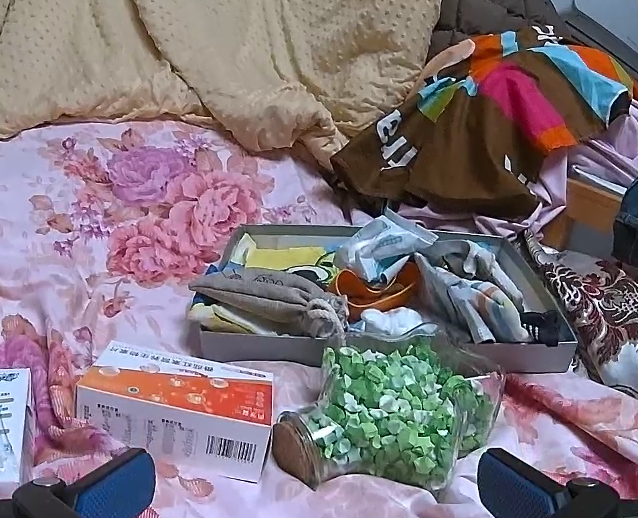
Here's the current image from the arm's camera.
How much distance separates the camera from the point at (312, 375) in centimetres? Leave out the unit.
41.9

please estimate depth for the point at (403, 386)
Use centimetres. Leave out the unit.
34.7

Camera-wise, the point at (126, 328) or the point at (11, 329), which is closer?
point at (11, 329)

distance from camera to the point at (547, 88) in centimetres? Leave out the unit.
69.8

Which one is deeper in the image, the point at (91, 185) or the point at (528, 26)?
point at (528, 26)

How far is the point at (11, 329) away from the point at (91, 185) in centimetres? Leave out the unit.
33.0

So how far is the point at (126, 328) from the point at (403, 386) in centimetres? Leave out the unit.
26.2

